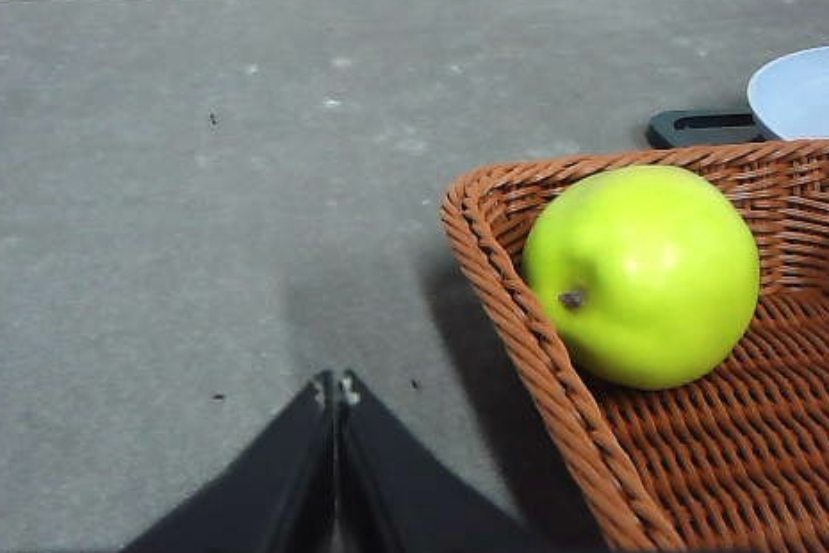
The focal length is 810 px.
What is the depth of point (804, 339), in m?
0.305
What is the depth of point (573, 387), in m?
0.208
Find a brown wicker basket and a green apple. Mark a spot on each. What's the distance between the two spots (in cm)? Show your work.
Brown wicker basket: at (763, 455), depth: about 25.7 cm
Green apple: at (640, 255), depth: about 24.1 cm
Gap in the image plane: about 7.8 cm
Depth gap = 25.7 - 24.1 = 1.6 cm
Distance = sqrt(gap in the image plane^2 + depth gap^2) = sqrt(7.8^2 + 1.6^2) = 8.0 cm
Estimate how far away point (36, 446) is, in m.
0.280
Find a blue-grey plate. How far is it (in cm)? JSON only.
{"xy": [812, 91], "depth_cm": 48.5}
